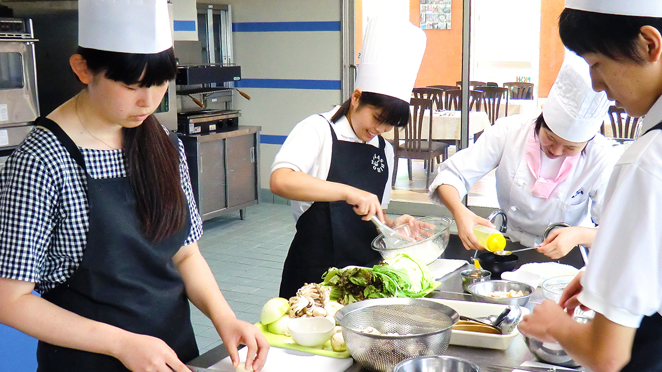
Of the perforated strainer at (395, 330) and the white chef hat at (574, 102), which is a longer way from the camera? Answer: The white chef hat.
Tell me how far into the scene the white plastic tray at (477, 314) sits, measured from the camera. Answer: 228.7cm.
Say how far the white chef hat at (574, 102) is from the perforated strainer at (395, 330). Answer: 95.6cm.
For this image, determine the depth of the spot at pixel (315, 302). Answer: 225.4cm.
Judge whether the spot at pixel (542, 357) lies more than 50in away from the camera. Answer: Yes.
